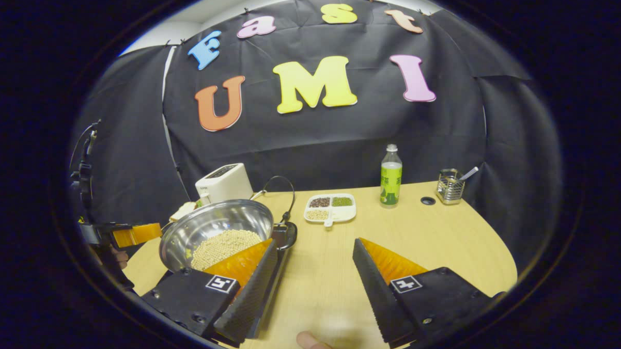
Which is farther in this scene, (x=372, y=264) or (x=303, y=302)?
(x=303, y=302)

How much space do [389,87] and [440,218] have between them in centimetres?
64.0

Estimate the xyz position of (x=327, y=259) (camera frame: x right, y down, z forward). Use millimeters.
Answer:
(38, 216, 326)

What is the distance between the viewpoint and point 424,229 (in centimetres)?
33.9

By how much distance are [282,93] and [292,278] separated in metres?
0.779

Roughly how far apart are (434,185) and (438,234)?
330 mm

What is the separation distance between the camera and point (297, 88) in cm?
66.7

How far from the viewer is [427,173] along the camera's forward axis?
68.2 cm

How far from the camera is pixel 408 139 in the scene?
65.1 cm

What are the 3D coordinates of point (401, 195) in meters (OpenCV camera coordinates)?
(0.328, 0.084, 0.530)

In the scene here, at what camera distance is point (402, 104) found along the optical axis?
1.975 feet

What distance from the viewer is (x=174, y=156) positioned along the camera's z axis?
70.1cm

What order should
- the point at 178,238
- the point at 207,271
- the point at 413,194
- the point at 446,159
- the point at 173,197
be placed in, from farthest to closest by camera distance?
the point at 173,197, the point at 446,159, the point at 413,194, the point at 178,238, the point at 207,271

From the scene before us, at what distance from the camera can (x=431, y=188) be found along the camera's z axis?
0.526 meters

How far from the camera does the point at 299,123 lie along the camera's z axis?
2.347ft

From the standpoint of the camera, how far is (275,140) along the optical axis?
740 mm

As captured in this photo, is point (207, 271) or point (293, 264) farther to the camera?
point (293, 264)

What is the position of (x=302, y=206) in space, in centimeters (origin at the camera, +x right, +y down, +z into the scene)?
(-2.8, 12.6, 55.9)

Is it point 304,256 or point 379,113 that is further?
point 379,113

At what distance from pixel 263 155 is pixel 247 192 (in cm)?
22.7

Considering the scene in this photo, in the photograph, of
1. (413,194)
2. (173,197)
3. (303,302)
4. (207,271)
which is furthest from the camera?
(173,197)

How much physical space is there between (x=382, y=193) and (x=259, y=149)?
0.577 meters

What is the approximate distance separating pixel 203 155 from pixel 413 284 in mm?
933
